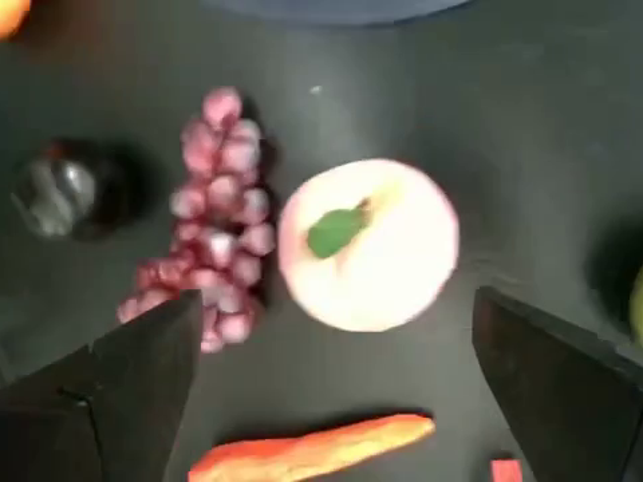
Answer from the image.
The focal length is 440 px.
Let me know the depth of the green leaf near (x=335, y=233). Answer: 15.6 centimetres
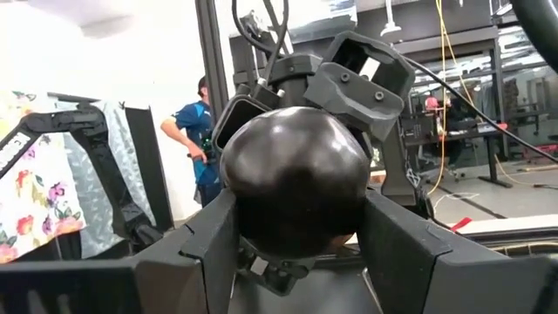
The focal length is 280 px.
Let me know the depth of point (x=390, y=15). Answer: 350.9 centimetres
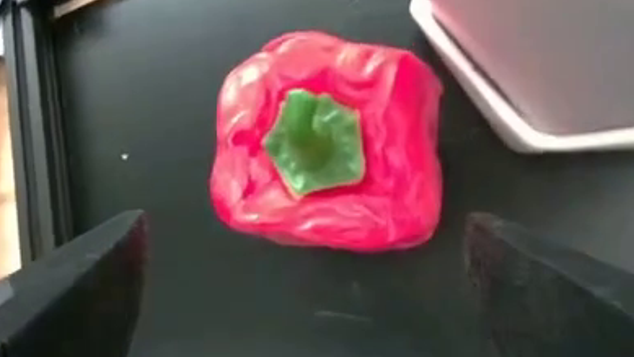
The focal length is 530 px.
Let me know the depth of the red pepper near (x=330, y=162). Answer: 14.5 centimetres
